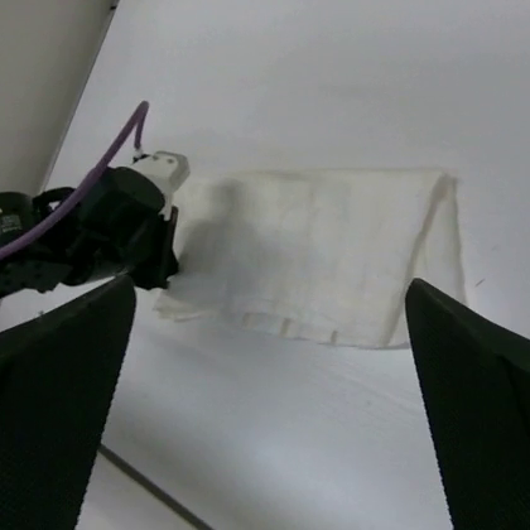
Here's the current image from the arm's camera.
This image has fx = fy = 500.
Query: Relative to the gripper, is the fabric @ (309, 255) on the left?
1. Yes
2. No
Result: 2
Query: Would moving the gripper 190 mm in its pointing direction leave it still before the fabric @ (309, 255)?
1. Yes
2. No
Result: 1
